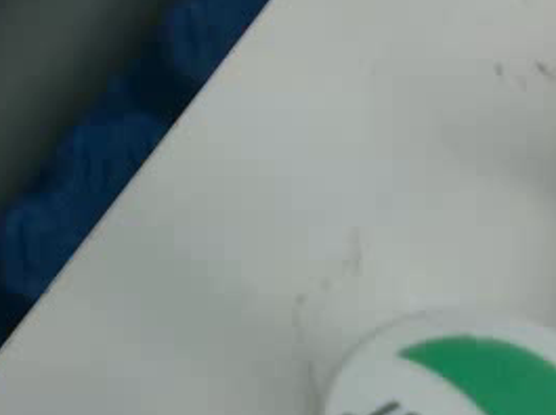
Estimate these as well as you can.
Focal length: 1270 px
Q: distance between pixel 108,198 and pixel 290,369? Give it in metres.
0.274
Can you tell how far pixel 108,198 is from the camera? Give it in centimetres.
59.7
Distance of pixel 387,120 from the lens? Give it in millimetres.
387
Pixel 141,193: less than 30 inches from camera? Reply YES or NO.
YES
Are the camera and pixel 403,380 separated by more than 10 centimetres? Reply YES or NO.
YES
